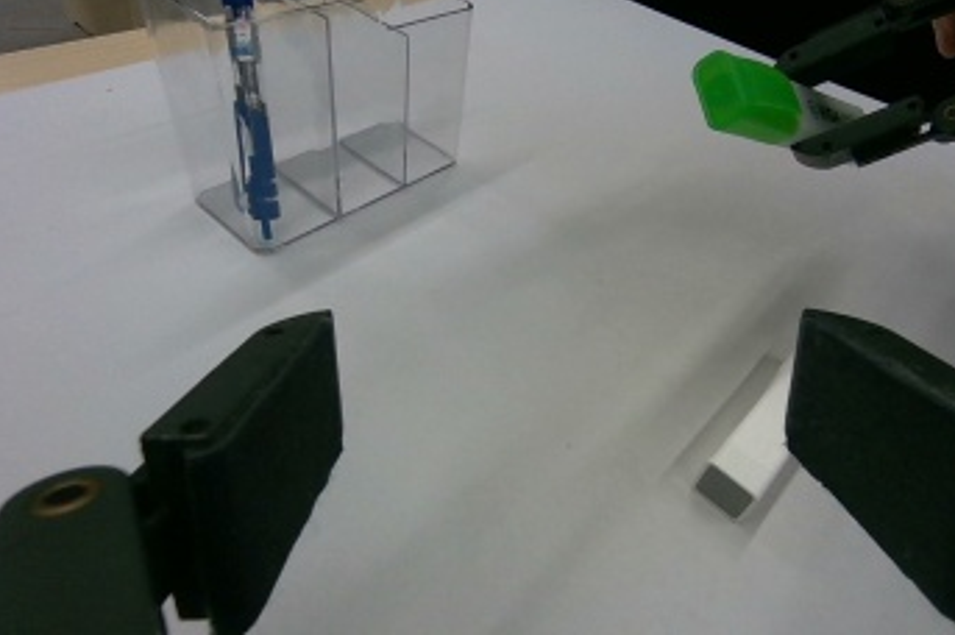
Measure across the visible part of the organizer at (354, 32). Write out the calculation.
Physical span ≈ 13.2 cm
Opposite edges: (171, 110), (460, 110)
Apparent span = 460 - 171 = 289 px
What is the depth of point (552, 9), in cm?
54.4
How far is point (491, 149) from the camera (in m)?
0.358
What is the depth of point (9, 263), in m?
0.242
